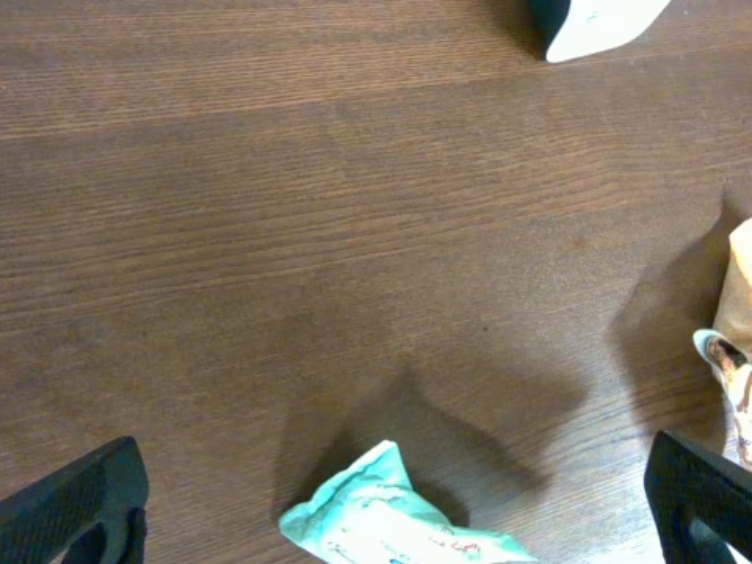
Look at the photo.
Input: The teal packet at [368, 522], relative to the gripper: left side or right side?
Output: Left
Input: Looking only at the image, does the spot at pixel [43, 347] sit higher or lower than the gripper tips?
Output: Higher
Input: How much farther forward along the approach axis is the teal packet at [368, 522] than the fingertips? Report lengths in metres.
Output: 0.109 metres
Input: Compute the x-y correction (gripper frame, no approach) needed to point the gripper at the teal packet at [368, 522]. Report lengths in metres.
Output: 0.015 metres to the left, 0.154 metres down
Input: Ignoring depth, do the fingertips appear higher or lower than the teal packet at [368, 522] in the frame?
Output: Higher
